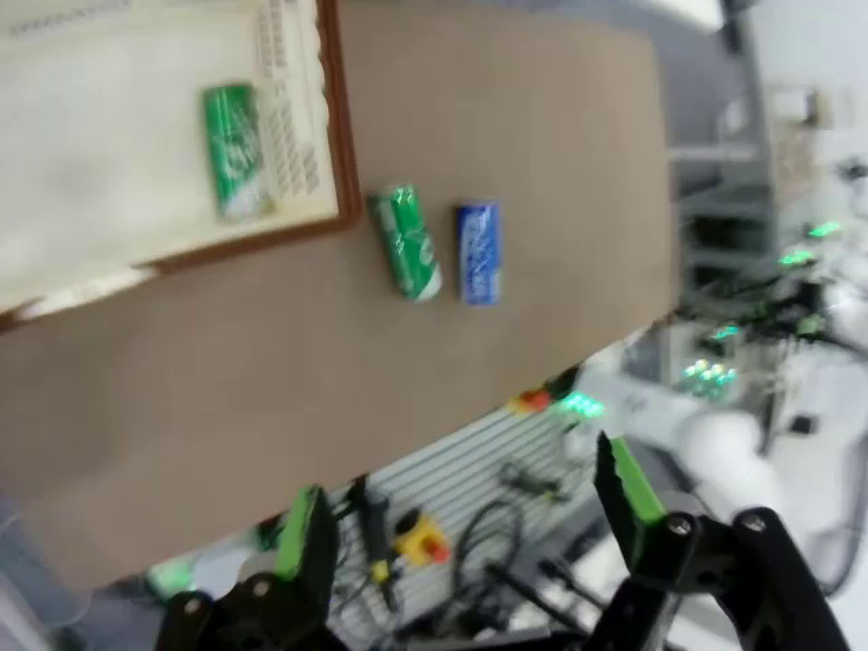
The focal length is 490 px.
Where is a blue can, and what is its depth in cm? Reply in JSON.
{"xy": [478, 217], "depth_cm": 59.0}
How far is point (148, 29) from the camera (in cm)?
35.8
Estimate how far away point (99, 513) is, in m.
0.434
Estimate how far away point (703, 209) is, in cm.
228.1
